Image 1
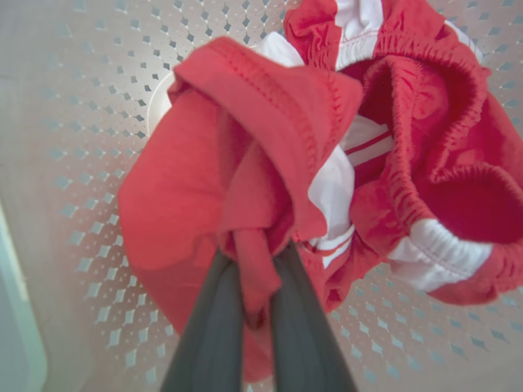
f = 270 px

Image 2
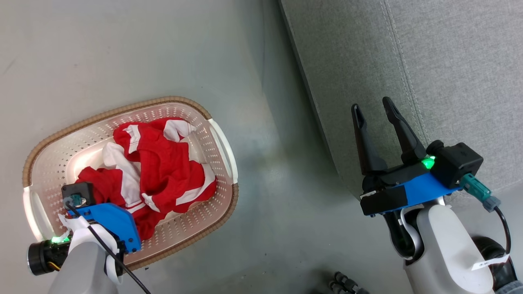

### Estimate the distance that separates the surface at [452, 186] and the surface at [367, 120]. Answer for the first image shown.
Around 2.1 inches

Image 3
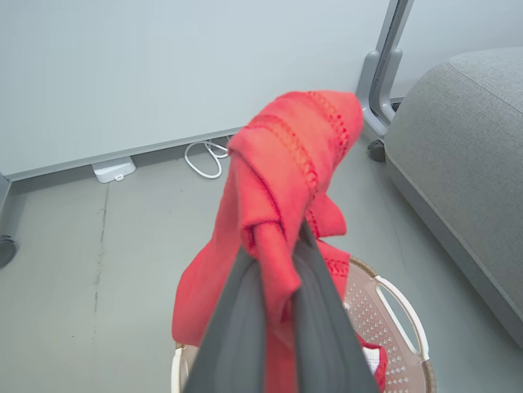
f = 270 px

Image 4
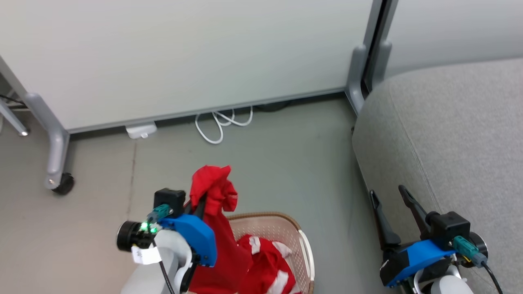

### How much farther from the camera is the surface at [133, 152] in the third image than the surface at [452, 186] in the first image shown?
22.2 inches

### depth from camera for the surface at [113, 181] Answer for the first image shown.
Around 5.8 inches

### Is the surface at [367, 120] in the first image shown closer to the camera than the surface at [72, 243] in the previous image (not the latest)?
Yes

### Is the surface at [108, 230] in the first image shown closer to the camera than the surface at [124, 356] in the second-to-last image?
Yes

